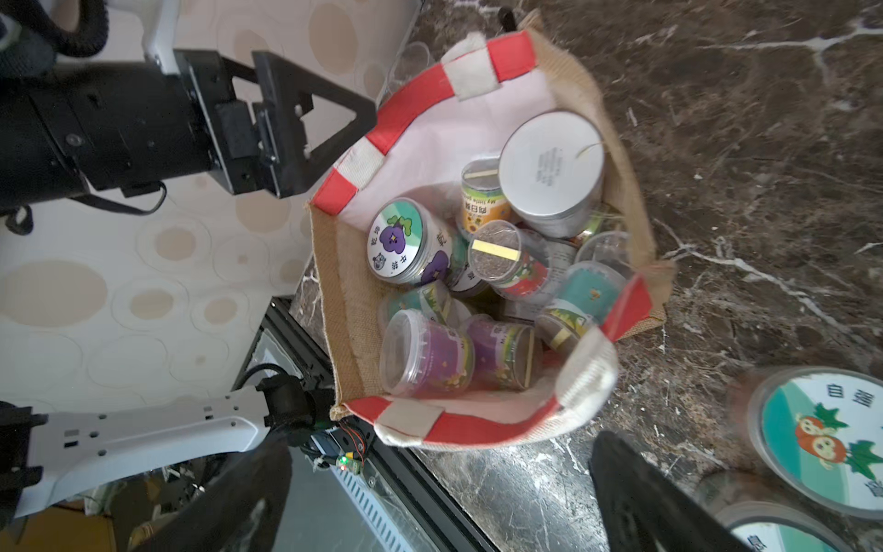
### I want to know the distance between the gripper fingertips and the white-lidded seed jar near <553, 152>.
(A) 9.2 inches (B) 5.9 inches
A

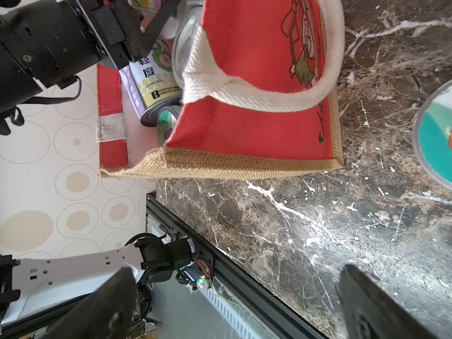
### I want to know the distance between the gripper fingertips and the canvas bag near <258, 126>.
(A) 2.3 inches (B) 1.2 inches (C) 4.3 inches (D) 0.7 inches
C

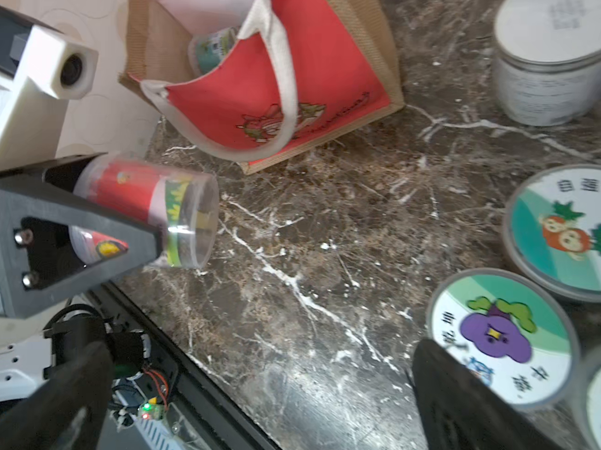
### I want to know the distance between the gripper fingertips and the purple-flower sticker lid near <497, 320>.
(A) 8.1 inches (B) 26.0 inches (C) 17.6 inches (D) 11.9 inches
A

